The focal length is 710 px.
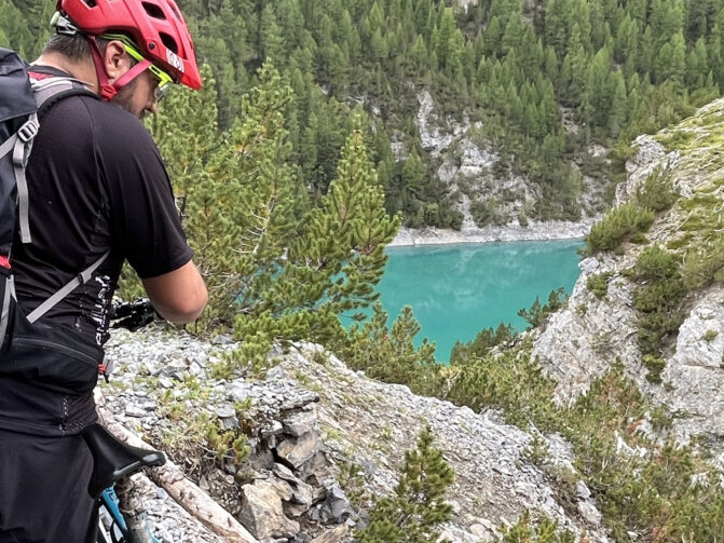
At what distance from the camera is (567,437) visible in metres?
9.21

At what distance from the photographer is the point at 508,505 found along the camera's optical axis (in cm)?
709

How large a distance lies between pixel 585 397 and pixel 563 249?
70.6 metres

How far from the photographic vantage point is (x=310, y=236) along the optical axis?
22.7 ft

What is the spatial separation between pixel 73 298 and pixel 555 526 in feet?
16.7

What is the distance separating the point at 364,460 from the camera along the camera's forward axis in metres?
6.15

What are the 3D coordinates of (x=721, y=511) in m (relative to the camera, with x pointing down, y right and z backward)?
(2.59, 3.89, -7.41)

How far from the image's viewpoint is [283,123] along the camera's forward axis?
7.37m

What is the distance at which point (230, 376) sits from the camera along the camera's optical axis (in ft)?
18.8

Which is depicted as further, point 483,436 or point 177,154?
point 483,436

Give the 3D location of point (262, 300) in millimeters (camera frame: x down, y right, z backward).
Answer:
(295, -952, -6850)

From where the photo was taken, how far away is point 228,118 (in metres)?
77.4

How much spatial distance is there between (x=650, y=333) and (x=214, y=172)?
16.5 meters

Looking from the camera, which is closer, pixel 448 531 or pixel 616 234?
pixel 448 531

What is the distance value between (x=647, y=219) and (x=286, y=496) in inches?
813

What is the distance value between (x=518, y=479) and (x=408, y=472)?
105 inches

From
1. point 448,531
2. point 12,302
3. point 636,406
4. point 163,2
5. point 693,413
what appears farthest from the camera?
point 693,413

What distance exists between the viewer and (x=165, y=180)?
6.08ft

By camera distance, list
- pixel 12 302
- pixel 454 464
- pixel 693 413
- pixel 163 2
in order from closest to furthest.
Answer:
pixel 12 302 < pixel 163 2 < pixel 454 464 < pixel 693 413

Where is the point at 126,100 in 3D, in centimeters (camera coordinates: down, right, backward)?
(-47, -66, -207)

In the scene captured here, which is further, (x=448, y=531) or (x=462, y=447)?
(x=462, y=447)

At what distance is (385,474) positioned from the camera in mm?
6220

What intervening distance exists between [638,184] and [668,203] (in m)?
3.05
